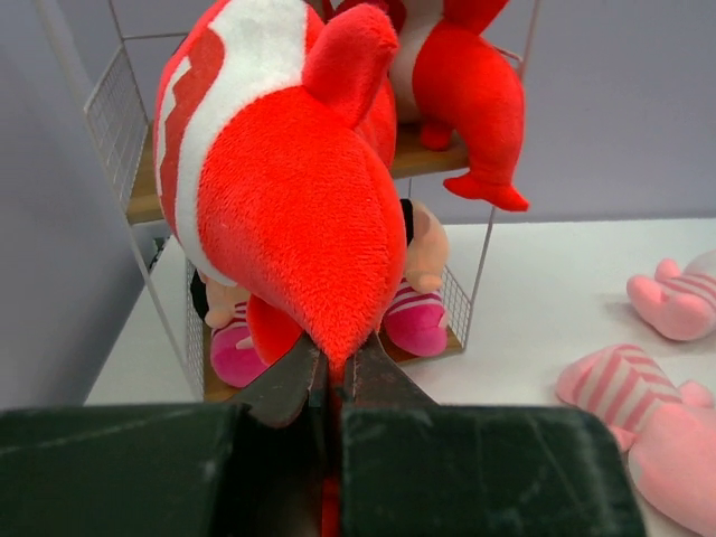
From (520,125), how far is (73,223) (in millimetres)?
504

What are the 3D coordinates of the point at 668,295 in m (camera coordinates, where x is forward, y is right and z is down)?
(0.505, 0.358, 0.025)

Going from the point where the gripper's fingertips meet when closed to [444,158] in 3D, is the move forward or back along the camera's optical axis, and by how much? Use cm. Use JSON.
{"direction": "forward", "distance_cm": 19.7}

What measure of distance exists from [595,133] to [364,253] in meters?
0.657

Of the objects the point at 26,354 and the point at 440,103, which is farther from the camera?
the point at 26,354

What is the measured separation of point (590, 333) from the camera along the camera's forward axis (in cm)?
53.6

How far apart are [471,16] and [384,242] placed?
266mm

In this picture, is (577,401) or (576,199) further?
(576,199)

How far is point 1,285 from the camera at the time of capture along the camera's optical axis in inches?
16.09

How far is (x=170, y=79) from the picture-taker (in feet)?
0.519

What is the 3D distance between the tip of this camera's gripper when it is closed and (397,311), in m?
0.310

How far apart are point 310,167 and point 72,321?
1.676ft

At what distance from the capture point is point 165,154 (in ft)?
0.488

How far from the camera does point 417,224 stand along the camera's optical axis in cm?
46.5

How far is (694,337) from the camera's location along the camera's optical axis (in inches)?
19.56

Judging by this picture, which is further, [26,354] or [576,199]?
[576,199]

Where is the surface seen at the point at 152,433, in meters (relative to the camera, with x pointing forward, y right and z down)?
(0.032, -0.016, 0.012)

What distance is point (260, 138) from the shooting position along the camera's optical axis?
0.128 m

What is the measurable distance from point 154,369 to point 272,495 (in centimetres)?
50.8

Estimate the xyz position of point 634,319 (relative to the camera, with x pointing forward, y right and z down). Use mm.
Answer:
(553, 349, 57)

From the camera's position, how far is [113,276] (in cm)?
60.0

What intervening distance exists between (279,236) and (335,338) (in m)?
0.032

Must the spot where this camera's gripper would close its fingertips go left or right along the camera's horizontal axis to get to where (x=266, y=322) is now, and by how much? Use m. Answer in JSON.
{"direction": "left", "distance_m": 0.024}

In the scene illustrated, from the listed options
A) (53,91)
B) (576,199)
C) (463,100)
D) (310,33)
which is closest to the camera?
(310,33)

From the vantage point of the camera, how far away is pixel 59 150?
499 mm

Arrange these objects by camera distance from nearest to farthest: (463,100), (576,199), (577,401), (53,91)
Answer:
(463,100) < (577,401) < (53,91) < (576,199)

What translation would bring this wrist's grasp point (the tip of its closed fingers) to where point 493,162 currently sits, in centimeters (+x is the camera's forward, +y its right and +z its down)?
(17.1, 10.3, -9.8)
